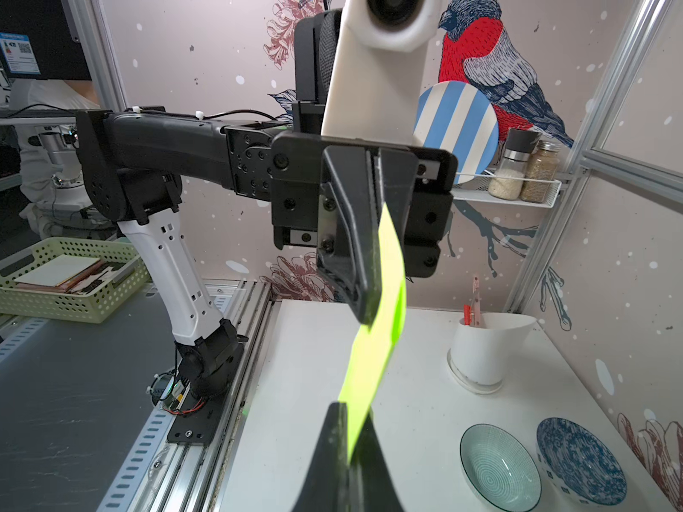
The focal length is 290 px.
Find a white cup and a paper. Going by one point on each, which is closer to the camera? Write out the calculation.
White cup: pixel (482, 349), depth: about 54.1 cm
Paper: pixel (376, 336), depth: about 8.6 cm
Comparison: 8.6 < 54.1
Answer: paper
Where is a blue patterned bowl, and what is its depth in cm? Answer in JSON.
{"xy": [579, 464], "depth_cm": 48.1}
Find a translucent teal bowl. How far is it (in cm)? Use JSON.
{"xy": [499, 464], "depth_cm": 45.7}
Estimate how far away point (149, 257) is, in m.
0.391
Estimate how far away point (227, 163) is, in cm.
26.9
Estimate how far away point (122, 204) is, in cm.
34.0
